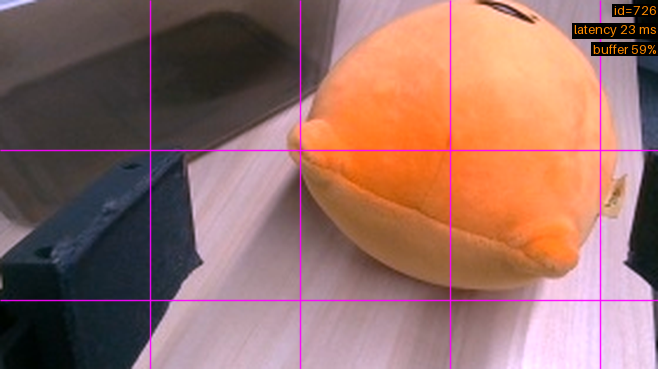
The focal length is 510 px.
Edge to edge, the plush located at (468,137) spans 0.114 m.
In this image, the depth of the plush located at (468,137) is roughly 0.173 m.
